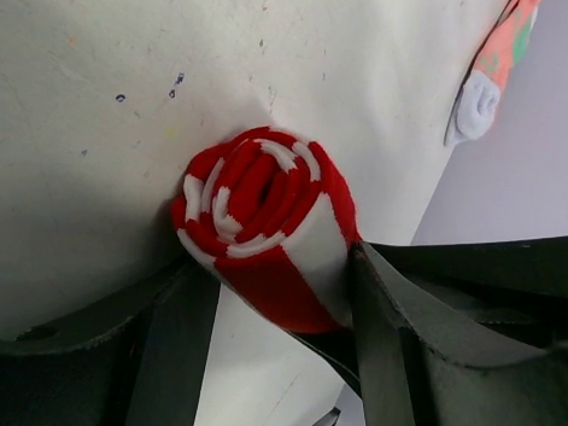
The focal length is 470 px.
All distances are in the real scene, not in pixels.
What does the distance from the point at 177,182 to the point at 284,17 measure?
0.06 meters

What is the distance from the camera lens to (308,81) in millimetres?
163

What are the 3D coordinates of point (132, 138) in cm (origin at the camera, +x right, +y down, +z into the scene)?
(-3.3, -1.6, 10.4)

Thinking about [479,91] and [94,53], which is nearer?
[94,53]

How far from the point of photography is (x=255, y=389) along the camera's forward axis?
25.3 cm

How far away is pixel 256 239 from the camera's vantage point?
0.363 feet

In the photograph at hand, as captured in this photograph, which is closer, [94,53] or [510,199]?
[94,53]

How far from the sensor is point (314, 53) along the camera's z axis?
15.8 centimetres

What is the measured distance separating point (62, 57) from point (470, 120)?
40.6 centimetres

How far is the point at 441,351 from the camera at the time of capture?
65 millimetres

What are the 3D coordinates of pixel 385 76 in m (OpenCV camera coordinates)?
(0.051, -0.068, 0.231)

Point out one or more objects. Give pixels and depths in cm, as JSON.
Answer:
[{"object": "pink sock", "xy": [519, 9], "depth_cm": 46.1}, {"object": "red-and-white striped sock", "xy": [265, 220], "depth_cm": 11.3}, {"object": "white table", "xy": [97, 45], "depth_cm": 8.7}]

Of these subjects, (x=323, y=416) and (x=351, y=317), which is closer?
(x=351, y=317)

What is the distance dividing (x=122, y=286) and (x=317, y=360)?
0.854 feet

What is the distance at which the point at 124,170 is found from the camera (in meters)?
0.11

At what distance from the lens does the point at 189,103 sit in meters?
0.12

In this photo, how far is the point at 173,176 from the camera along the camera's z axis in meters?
0.12

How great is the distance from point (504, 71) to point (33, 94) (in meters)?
0.51
